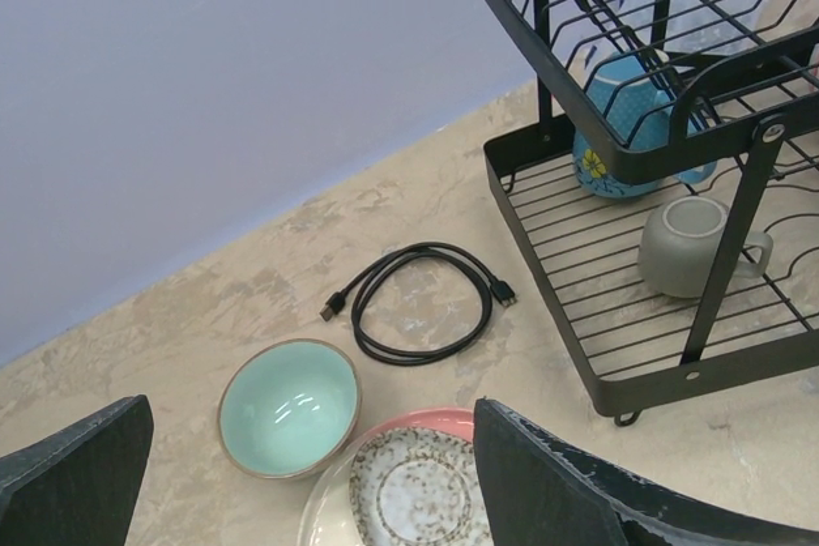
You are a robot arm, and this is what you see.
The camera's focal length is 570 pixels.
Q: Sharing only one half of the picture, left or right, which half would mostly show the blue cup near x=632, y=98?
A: right
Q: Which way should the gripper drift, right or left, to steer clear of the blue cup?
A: left
